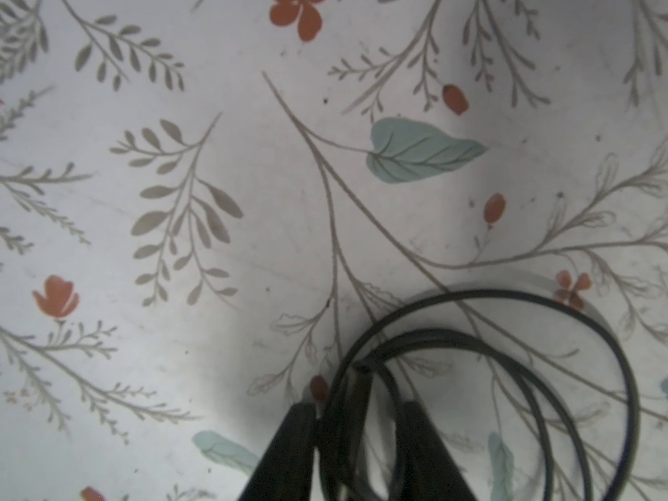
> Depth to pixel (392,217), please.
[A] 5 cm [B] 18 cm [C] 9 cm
[C]
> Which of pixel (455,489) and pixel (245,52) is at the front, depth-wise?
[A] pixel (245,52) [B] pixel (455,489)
[B]
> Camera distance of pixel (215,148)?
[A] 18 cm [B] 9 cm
[B]
